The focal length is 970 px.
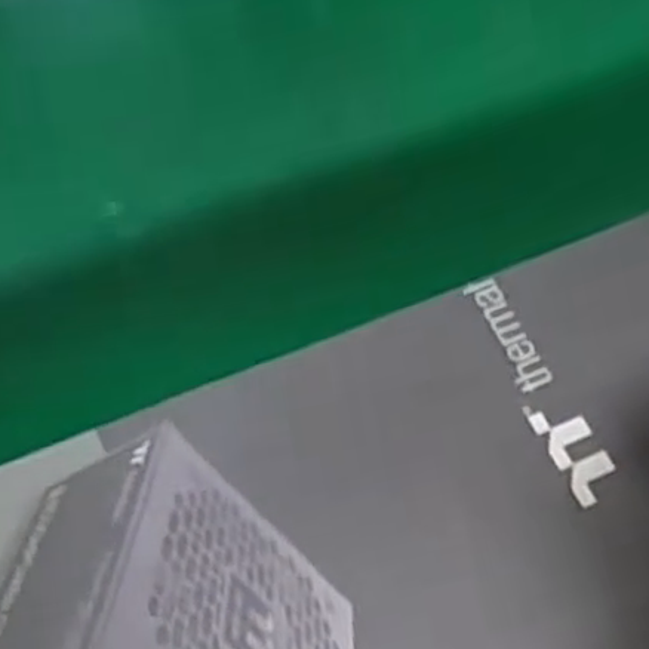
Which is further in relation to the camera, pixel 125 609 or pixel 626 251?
pixel 626 251

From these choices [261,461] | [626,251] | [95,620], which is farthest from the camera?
[626,251]

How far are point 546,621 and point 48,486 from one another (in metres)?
0.16

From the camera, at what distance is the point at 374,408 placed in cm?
31.9

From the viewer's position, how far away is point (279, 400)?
0.32 m

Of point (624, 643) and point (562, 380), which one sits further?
point (562, 380)

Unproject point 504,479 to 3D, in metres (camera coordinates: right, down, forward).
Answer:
(0.058, 0.050, 0.313)

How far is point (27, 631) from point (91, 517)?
37 mm

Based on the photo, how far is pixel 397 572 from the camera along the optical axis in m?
0.30

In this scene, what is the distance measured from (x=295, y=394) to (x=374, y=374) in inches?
1.08

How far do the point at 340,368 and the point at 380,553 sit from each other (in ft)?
0.20

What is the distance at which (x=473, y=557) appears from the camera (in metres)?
0.30

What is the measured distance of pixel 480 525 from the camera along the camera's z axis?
304 millimetres

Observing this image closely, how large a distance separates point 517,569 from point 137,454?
12.3 cm

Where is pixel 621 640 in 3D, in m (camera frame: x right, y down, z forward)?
(0.090, 0.096, 0.294)

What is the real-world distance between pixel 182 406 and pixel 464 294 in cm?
10.7

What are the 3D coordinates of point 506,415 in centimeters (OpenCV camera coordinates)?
(6.0, 3.0, 32.5)

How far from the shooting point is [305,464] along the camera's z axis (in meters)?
0.31

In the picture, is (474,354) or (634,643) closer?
(634,643)

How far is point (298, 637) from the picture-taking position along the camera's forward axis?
0.927ft

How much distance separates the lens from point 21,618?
0.909ft

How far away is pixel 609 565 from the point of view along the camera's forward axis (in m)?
0.30

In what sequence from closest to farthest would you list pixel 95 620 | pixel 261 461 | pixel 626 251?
pixel 95 620
pixel 261 461
pixel 626 251
